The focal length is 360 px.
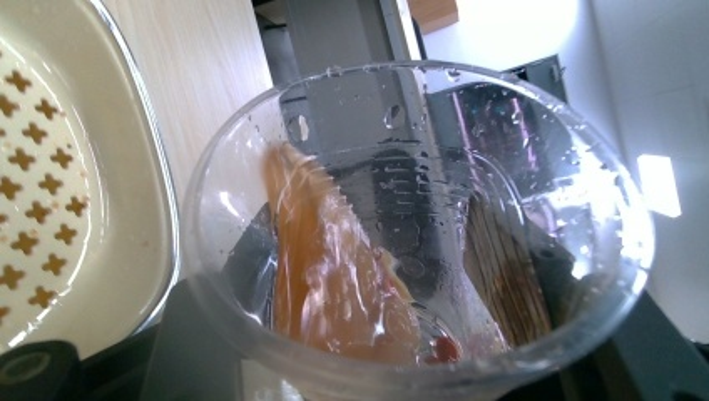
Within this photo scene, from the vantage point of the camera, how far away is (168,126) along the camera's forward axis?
1.076 feet

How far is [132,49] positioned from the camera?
0.308 meters

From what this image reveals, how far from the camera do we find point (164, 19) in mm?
354

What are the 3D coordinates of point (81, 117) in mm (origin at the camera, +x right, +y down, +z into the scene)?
(-114, -34, 150)

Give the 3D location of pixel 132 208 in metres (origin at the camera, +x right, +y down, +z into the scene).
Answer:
(-0.090, 0.003, 0.148)

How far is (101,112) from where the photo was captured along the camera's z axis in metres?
0.154

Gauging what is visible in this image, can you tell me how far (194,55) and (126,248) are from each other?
1.010 feet

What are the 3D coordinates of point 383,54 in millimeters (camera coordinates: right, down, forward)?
(136, -667, 1657)

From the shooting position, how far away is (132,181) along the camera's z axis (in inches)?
5.94

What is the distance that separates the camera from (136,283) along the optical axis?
0.444ft

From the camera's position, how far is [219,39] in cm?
43.5

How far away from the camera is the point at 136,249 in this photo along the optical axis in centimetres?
14.2

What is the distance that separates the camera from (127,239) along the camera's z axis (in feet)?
0.473
